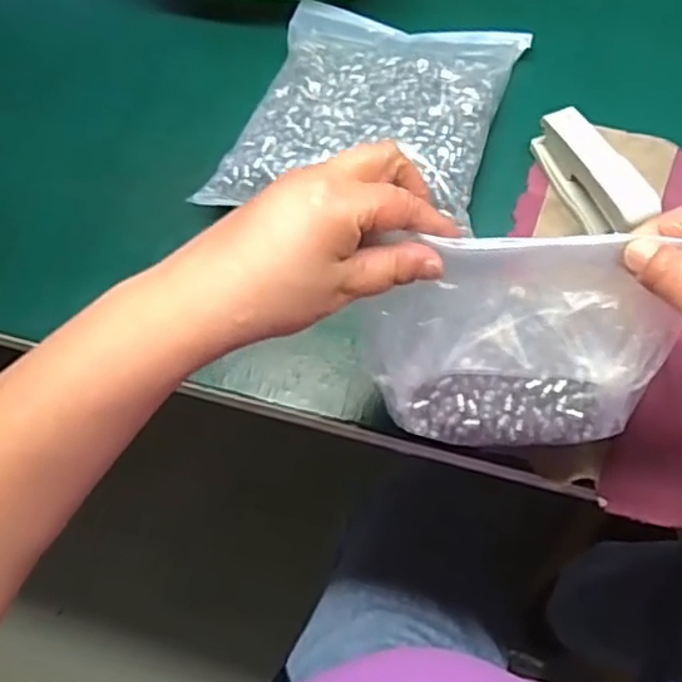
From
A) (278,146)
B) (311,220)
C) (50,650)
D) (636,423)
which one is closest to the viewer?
(311,220)

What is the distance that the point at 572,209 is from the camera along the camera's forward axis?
1.531 ft

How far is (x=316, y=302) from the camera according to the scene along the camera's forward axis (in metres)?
0.308

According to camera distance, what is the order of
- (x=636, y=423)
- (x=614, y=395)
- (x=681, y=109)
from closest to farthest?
(x=614, y=395), (x=636, y=423), (x=681, y=109)

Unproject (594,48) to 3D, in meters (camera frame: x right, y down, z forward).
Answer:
(0.205, -0.236, 0.552)

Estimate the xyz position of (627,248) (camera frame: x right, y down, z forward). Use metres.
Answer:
(0.128, -0.041, 0.314)

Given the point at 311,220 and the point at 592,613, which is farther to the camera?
the point at 592,613

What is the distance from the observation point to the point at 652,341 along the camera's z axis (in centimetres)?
32.7

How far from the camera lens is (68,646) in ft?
2.455

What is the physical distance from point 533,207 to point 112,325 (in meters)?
0.293

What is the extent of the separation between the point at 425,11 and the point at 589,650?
0.638m

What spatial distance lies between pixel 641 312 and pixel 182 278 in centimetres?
20.3

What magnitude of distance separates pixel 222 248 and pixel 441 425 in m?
0.144

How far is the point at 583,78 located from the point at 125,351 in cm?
42.1

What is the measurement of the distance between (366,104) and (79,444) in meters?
0.294

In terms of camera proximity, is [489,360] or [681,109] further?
[681,109]

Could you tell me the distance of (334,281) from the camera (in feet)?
1.001

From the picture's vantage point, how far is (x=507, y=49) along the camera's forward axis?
51.5 centimetres

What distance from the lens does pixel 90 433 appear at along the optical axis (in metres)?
0.298

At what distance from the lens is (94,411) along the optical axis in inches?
11.52

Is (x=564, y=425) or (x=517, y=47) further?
(x=517, y=47)

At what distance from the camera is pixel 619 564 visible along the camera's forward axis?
75.0 cm

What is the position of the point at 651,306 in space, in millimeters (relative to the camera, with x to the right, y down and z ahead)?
(142, -15, 323)
